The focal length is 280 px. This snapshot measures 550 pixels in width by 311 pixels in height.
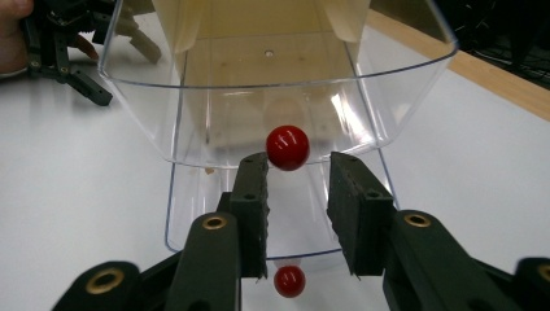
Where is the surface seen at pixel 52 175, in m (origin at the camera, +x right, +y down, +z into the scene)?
(-0.195, 0.018, 0.246)

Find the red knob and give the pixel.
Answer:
(288, 148)

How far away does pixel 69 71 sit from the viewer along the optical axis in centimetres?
28.3

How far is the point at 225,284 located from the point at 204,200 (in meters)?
0.181

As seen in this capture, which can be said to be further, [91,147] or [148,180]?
[91,147]

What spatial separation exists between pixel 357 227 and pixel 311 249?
5.08 inches

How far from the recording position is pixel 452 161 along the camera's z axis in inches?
9.72

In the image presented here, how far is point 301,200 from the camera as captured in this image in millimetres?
223

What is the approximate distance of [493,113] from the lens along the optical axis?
29.0 centimetres

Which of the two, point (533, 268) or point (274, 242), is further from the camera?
point (274, 242)

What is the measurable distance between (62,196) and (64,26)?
18.2cm

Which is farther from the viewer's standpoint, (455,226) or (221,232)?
(455,226)

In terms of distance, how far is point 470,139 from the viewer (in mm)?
266

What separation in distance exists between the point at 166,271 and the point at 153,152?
22.0 cm

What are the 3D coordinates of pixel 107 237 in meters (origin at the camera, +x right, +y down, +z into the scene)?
(-0.122, 0.060, 0.204)

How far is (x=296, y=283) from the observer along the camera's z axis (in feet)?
0.477

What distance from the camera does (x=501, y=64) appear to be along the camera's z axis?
165.2 centimetres

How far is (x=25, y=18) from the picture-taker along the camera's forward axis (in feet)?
0.896
